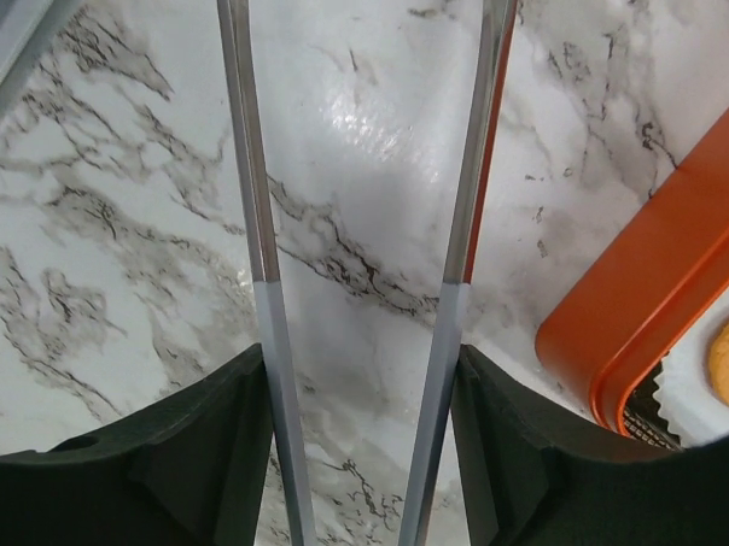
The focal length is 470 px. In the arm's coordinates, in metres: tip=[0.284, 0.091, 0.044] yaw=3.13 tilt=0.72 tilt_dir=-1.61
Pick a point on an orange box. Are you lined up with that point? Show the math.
Orange box: at (699, 232)
Spot straight below the gripper: (365, 332)
Offset right in the image ≈ 0.096 m
Offset up in the image ≈ 0.038 m
Image right, in the arm's axes = (cos(yaw), sin(yaw)) = (cos(3.13), sin(3.13)) = (-1.000, 0.012)
Image up, in the arm's axes = (-sin(yaw), cos(yaw)) = (-0.012, -1.000)
Move = offset right × image right + offset up × image up = 0.096 × (-1.000, 0.012) + 0.038 × (-0.012, -1.000) = (-0.096, -0.037) m
New position = tip + move = (0.284, 0.091) + (-0.096, -0.037) = (0.188, 0.054) m
Length of the move = √((-0.096)² + (-0.037)²) = 0.103 m
Lined up (within 0.02 m)? 0.103 ≥ 0.02, so no
